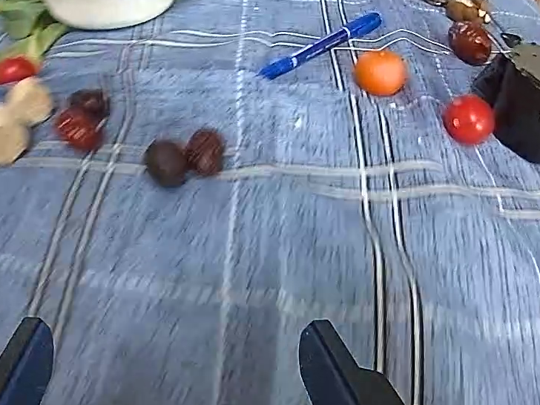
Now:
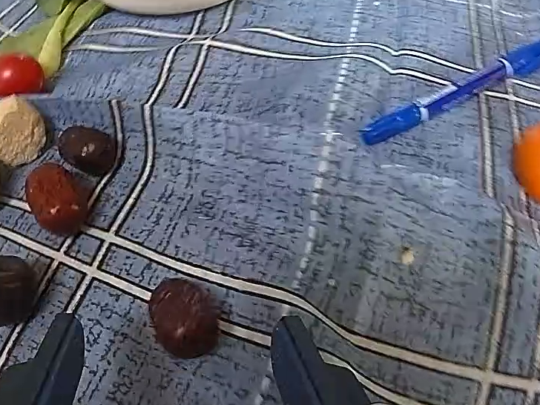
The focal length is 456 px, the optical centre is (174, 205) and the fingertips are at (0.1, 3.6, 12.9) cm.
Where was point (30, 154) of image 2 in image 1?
[43, 116]
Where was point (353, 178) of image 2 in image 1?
[258, 88]
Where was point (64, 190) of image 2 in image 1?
[86, 121]
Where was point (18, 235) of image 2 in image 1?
[52, 158]
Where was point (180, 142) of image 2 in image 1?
[150, 91]
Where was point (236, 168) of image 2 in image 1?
[188, 99]
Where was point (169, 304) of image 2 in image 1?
[166, 150]
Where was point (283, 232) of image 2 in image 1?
[224, 126]
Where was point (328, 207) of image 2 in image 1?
[246, 106]
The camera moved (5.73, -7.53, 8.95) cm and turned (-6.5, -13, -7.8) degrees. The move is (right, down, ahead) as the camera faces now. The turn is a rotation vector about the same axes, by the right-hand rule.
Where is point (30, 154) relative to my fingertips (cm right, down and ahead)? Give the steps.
Same point in image 1: (43, 116)
Lens distortion: small
Without the rotation = (43, 116) rotated by (6.5, 13, 7.8) degrees = (164, 55)
Parallax in x = 164 − 30 = 134 px
Pixels from centre = 164 − 174 = -10 px
Depth = (focal length × move right − pixels from centre × move ahead) ÷ parallax = (456 × 5.73 − (-10) × 8.95) ÷ 134 = (2612.88 − (-89.5)) ÷ 134 = 2702.38 ÷ 134 = 20.2 cm
Right of the camera ≈ -6.6 cm
Down from the camera ≈ -2.3 cm
Offset = (right, down, depth) − fingertips = (-6.6, -2.3, 20.2) − (0.1, 3.6, 12.9) = (-6.7, -5.9, 7.3) cm
Between the fingers? no
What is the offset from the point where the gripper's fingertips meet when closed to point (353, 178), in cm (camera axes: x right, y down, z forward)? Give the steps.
Same point in image 1: (258, 88)
Lens distortion: small
Without the rotation = (258, 88) rotated by (6.5, 13, 7.8) degrees = (398, 41)
Parallax in y = 41 − 178 = -137 px
Pixels from centre = 41 − 205 = -164 px
Depth = (focal length × move down − pixels from centre × move ahead) ÷ parallax = (456 × (-7.53) − (-164) × 8.95) ÷ (-137) = (-3433.68 − (-1467.8)) ÷ (-137) = -1965.88 ÷ (-137) = 14.3 cm
Right of the camera ≈ 6.0 cm
Down from the camera ≈ -0.9 cm
Offset = (right, down, depth) − fingertips = (6.0, -0.9, 14.3) − (0.1, 3.6, 12.9) = (5.9, -4.5, 1.4) cm
Between the fingers? no
